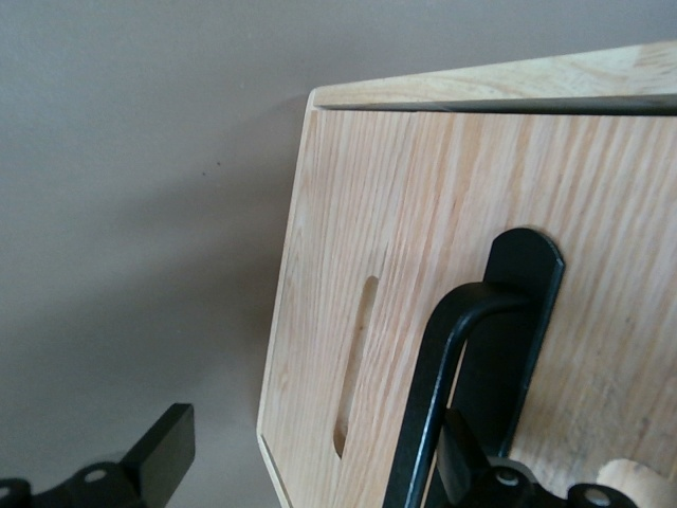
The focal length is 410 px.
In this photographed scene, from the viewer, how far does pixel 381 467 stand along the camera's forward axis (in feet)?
0.72

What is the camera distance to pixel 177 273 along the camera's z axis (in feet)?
1.10

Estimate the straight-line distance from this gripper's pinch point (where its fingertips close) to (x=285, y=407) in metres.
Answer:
0.20

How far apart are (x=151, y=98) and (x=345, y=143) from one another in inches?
5.63

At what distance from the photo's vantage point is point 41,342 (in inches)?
12.04

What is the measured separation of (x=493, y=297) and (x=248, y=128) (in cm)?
25.3

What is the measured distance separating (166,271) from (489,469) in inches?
11.46

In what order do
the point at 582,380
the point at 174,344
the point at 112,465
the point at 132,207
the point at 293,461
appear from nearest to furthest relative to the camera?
the point at 112,465 < the point at 582,380 < the point at 132,207 < the point at 293,461 < the point at 174,344

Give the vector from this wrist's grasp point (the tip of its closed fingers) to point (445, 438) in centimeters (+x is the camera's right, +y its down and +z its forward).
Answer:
(4.6, 0.5, -3.3)

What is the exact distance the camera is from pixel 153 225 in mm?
316

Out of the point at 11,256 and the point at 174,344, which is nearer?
the point at 11,256

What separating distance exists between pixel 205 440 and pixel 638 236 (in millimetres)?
398

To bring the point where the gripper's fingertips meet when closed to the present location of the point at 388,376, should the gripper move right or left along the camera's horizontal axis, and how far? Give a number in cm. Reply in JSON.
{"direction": "right", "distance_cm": 3.7}

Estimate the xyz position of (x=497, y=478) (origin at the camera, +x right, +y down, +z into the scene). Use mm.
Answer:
(39, 54, 101)

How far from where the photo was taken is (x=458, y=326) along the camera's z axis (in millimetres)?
134

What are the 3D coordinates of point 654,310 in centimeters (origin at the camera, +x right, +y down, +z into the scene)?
(8.6, 1.4, 11.2)

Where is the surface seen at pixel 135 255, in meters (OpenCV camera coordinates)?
(-0.159, -0.003, 0.316)

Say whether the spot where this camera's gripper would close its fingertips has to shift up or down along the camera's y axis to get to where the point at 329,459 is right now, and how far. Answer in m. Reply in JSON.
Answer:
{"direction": "down", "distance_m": 0.080}

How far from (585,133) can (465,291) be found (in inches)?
2.49

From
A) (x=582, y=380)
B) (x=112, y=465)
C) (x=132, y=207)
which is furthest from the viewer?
(x=132, y=207)

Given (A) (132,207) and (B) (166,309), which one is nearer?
(A) (132,207)

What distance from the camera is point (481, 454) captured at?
0.11 metres

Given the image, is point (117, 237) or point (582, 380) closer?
point (582, 380)

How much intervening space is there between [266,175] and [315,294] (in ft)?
0.37

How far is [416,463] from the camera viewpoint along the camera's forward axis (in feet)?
0.47

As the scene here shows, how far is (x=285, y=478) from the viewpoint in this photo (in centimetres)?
33.9

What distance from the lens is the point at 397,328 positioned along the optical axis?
21.3 cm
